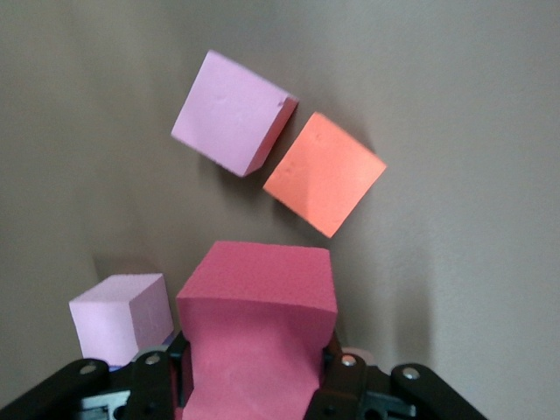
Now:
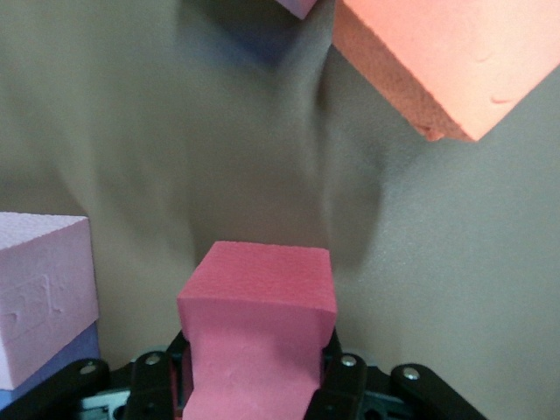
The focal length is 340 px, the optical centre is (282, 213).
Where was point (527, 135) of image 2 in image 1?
[390, 207]
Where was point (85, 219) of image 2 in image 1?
[162, 275]
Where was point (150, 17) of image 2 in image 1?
[185, 169]
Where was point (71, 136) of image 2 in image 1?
[150, 231]
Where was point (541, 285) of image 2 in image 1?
[418, 286]
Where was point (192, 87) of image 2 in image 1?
[210, 201]
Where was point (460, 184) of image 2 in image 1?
[360, 236]
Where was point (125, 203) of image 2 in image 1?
[182, 264]
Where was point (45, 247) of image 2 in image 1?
[147, 294]
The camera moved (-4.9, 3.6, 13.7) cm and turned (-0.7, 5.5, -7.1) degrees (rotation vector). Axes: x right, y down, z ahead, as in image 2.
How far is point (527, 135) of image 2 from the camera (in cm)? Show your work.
Same point in image 1: (390, 207)
Lens distortion: small
Without the rotation = (390, 207) rotated by (0.7, -5.5, 7.1) degrees = (355, 214)
Disparity in x = 355 - 527 = -172 px
Pixels from centre = 355 - 282 = 73 px
Depth = (focal length * move right - pixels from centre * move ahead) / disparity = (340 * (-4.9) - 73 * 13.7) / (-172) = (-1666 - 1000.1) / (-172) = -2666.1 / (-172) = 15.5 cm
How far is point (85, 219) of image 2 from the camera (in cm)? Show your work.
Same point in image 1: (162, 275)
Lens distortion: small
Without the rotation = (162, 275) rotated by (0.7, -5.5, 7.1) degrees = (117, 255)
Disparity in y = 255 - 219 = 36 px
Pixels from centre = 255 - 213 = 42 px
Depth = (focal length * move down - pixels from centre * move ahead) / disparity = (340 * 3.6 - 42 * 13.7) / 36 = (1224 - 575.4) / 36 = 648.6 / 36 = 18.0 cm
